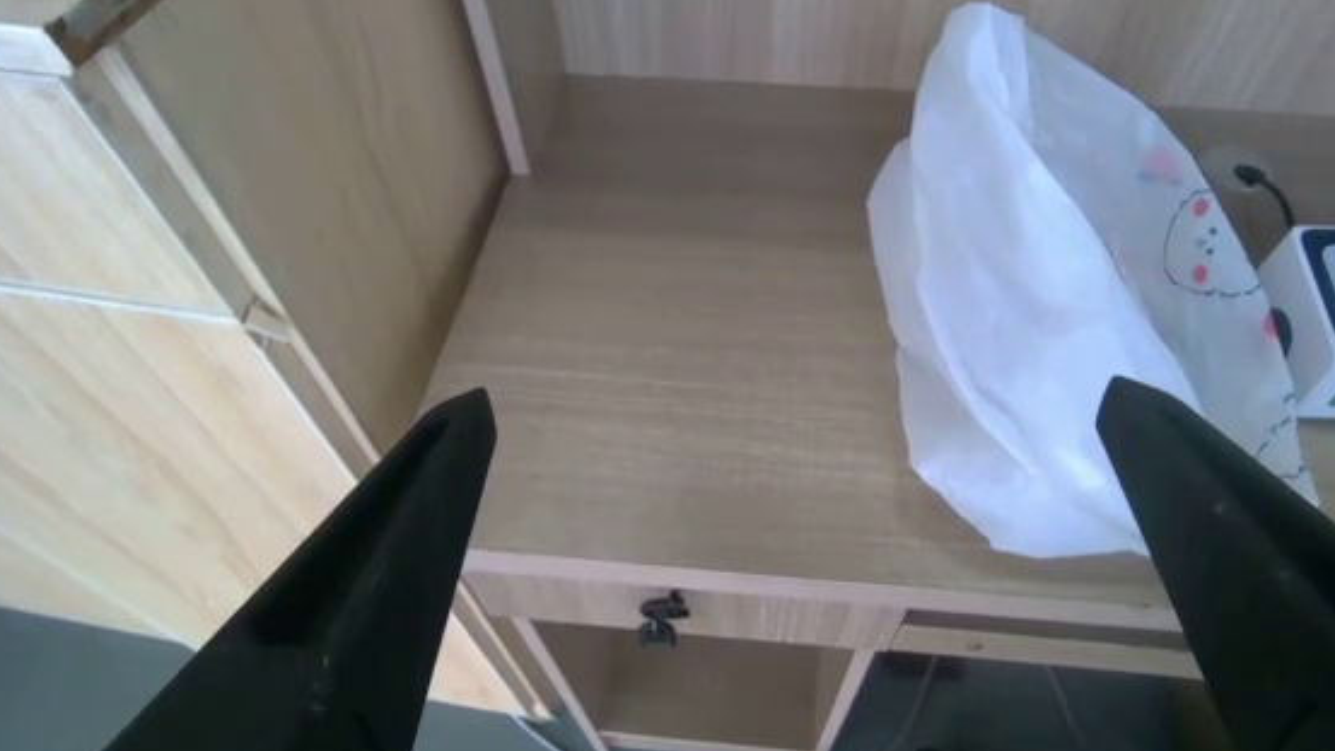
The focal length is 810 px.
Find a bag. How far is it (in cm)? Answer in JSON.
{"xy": [1060, 257], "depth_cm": 39.4}
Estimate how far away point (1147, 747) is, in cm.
104.5
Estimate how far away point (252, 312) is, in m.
0.395
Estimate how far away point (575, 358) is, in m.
0.516
